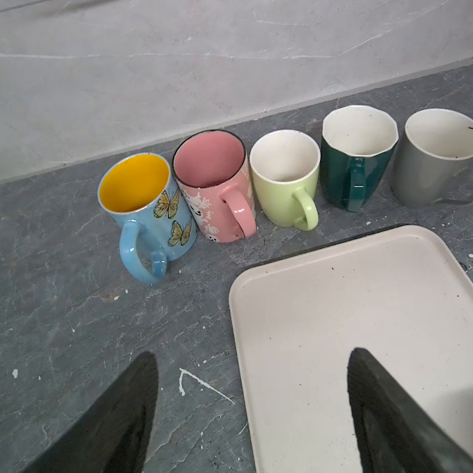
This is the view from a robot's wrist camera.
Compared with the blue butterfly mug located at 148,233, the tray located at 383,293 sits to the right in the photo.
Relative to the pink mug located at 209,160, the grey mug located at 442,141 is on the right in the image.
the on-screen vertical direction for getting the pale green mug located at 284,155 to the tray located at 383,293 is down
